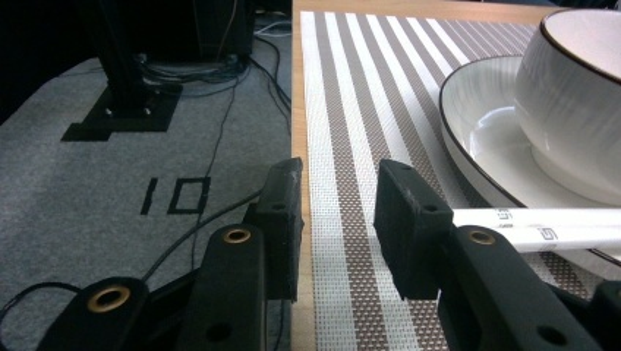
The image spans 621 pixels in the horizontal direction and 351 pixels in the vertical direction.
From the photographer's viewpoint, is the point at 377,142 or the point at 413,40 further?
the point at 413,40

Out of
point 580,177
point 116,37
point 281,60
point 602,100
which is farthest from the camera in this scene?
point 281,60

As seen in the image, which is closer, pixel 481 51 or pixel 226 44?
pixel 481 51

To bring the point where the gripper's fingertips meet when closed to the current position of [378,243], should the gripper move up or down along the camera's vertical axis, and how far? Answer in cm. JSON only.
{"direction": "down", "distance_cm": 2.3}

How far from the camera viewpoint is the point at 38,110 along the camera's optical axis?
1.193m

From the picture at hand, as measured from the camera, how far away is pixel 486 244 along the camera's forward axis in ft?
0.218

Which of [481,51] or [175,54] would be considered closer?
[481,51]

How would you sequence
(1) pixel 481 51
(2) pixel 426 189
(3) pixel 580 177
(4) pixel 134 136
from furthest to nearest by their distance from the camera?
(4) pixel 134 136 > (1) pixel 481 51 > (3) pixel 580 177 > (2) pixel 426 189

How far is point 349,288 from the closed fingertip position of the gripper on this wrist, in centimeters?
4.2

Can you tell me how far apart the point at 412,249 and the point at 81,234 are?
1.009 m

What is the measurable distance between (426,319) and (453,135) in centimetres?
8.4

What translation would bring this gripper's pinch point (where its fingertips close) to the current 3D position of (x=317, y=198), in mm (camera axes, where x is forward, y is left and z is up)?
(48, 6, -4)

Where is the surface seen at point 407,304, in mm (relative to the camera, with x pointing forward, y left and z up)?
(126, -39, -51)

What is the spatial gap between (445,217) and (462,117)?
5.66 inches

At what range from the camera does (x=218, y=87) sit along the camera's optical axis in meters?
1.386

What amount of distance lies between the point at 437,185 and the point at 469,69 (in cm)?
8.8

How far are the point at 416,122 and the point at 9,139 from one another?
1397 millimetres

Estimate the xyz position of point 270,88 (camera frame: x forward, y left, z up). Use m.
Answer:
(1.402, 0.178, 0.388)

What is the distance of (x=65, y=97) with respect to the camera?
1.260m

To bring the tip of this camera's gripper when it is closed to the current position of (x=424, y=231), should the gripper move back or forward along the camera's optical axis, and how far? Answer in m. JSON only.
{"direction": "back", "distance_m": 0.039}

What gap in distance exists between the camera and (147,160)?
1051 millimetres

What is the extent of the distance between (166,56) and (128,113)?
280 mm

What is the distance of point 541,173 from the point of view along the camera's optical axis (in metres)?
0.176

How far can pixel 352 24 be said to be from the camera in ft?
1.079

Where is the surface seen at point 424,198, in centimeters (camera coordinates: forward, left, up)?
(7.9, -2.8, -0.5)

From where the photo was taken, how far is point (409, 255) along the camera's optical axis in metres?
0.078

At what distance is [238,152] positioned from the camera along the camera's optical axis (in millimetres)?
1107
